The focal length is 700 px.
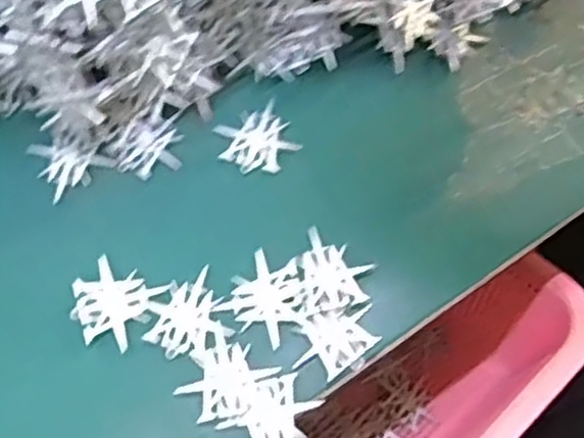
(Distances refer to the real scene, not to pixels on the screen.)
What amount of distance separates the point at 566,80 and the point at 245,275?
0.633 ft

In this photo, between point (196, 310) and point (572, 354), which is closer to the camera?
point (196, 310)

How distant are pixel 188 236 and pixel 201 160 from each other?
0.04m

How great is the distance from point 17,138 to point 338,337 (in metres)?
0.18

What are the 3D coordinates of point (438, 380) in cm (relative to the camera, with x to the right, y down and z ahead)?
(9.0, 10.0, 44.3)

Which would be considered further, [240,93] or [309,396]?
[240,93]

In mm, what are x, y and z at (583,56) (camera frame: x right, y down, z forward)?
(150, -85, 376)

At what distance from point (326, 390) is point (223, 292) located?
0.06m

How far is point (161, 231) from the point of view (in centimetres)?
32.1

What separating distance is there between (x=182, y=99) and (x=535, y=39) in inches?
7.37

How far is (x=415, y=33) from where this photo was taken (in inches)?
14.07

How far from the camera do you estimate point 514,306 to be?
1.385ft

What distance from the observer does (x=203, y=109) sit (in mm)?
345

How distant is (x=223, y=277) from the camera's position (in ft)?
1.02

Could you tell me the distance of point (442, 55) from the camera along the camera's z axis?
14.19 inches

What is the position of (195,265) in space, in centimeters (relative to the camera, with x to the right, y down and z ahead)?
(-4.4, 2.1, 31.4)

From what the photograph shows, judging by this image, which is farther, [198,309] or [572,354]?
[572,354]

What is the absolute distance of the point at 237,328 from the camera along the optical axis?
0.30m

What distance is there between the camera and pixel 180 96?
1.093ft

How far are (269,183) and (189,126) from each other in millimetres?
50

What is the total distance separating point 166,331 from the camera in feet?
0.98
